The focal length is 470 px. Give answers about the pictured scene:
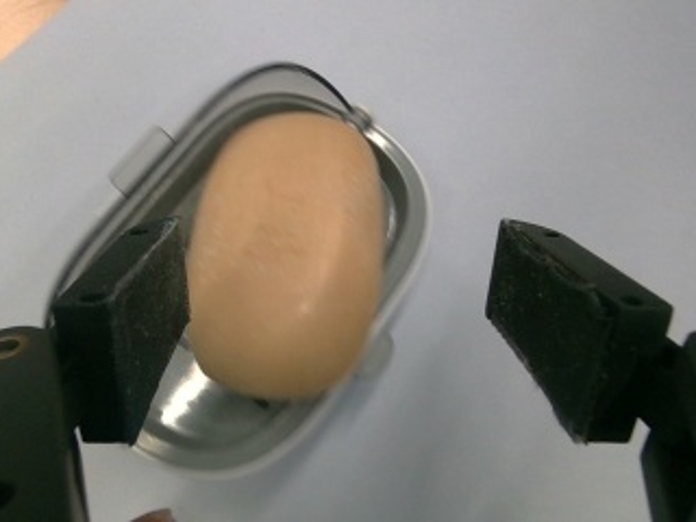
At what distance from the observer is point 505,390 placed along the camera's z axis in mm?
194

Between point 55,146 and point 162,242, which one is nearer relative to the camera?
point 162,242

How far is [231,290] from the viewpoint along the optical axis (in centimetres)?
14.3

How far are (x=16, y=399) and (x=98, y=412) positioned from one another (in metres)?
0.016

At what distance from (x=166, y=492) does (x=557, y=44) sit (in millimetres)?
263

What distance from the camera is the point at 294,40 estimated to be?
221 mm

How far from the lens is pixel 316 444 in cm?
17.9

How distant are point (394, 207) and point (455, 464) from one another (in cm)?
10.6

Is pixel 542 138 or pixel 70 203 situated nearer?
pixel 70 203

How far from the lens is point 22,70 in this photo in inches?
7.90

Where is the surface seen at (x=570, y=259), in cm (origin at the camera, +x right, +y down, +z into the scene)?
(4.0, 0.0, 8.8)

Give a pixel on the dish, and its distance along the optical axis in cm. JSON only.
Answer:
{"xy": [396, 205], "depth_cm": 20.7}

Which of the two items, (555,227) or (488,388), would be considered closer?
(488,388)

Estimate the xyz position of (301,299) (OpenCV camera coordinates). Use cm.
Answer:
(-1.4, 1.1, 14.2)

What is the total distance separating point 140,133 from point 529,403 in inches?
7.82

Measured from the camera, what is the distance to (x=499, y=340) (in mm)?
198

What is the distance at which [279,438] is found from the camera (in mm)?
178

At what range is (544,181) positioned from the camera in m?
0.218
